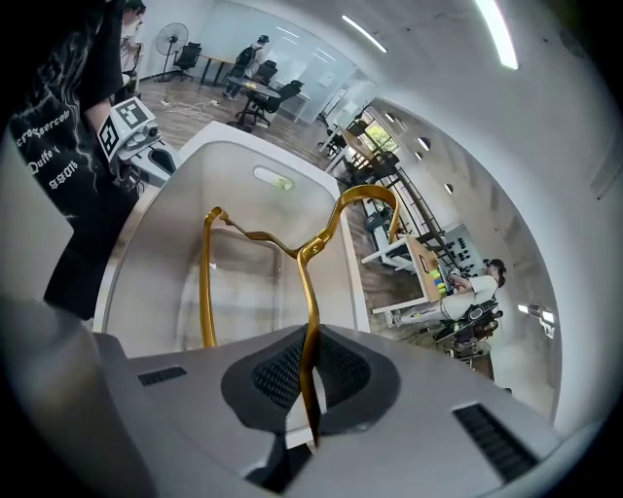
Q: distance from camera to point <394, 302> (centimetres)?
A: 216.9 cm
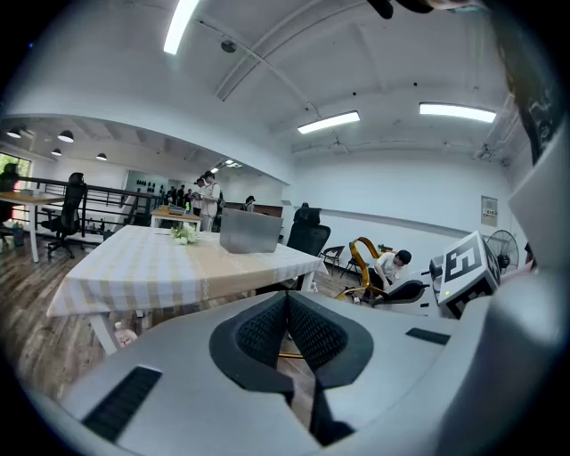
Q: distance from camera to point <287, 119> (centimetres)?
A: 309.6 cm
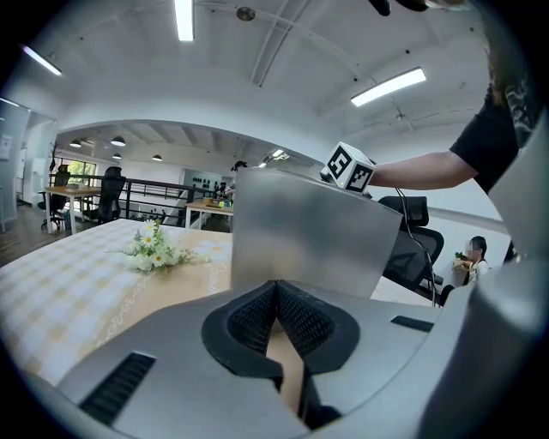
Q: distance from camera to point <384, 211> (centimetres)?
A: 17.4 cm
